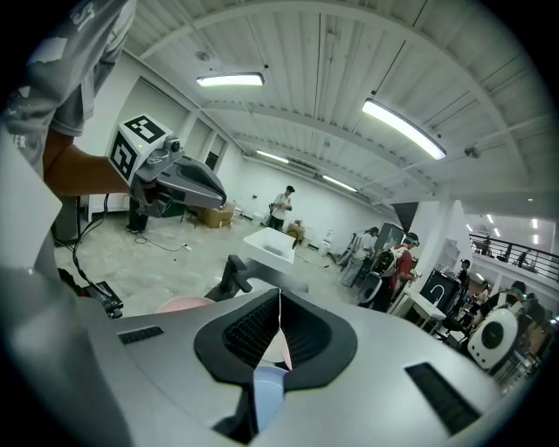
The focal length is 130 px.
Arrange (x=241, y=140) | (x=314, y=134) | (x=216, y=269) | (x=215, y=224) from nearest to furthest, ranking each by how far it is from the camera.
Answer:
(x=216, y=269), (x=314, y=134), (x=215, y=224), (x=241, y=140)

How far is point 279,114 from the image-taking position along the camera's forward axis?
199.8 cm

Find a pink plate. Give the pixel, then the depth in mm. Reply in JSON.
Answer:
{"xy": [185, 304], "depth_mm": 353}

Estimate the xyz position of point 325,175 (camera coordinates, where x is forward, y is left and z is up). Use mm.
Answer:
(3986, -1448, 1577)

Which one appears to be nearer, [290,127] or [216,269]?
[216,269]

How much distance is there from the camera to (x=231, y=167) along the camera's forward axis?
4.774 m

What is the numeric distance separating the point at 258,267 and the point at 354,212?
4.846 m

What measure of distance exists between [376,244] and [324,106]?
3.960 meters

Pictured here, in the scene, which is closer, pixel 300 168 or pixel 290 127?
pixel 290 127

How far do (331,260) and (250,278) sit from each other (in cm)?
447.8

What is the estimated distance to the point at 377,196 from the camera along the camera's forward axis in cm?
383.3

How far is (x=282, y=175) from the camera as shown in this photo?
478.7 cm

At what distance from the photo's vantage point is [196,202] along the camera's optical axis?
17.3cm

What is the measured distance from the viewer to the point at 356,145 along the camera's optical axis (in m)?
1.875

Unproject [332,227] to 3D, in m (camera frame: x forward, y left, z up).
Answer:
(4.817, -1.974, -0.107)

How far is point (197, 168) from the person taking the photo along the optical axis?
18.2cm

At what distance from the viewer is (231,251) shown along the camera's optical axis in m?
2.377

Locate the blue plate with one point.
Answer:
[266,393]

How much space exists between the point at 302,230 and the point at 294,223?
1.498ft
